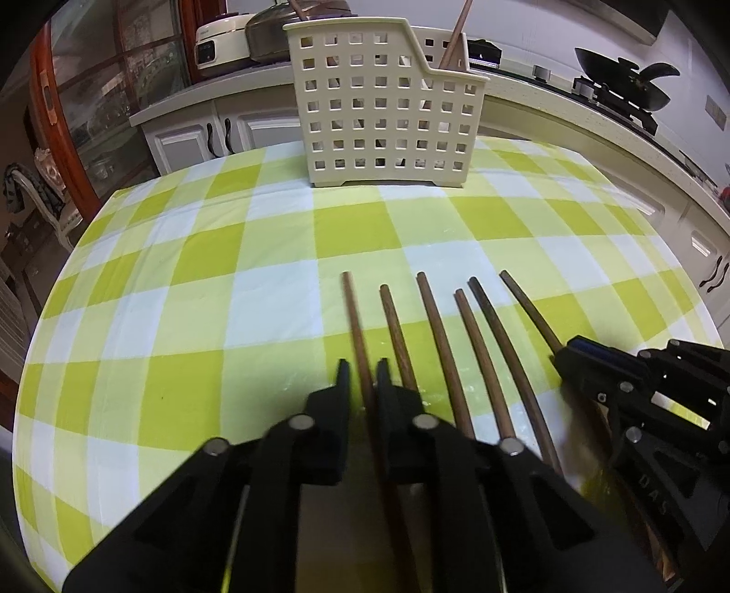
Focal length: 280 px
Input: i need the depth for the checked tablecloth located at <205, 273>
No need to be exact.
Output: Roughly 177 mm from the viewpoint.
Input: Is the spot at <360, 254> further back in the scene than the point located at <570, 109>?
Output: No.
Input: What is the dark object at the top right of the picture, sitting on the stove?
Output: It is a black pan with a handle.
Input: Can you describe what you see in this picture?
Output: In a kitchen, my black gripper is over a table with a green and white checked cloth, where several brown sticks that look like chopsticks lie in front of a cream plastic basket, and another black gripper is at the right.
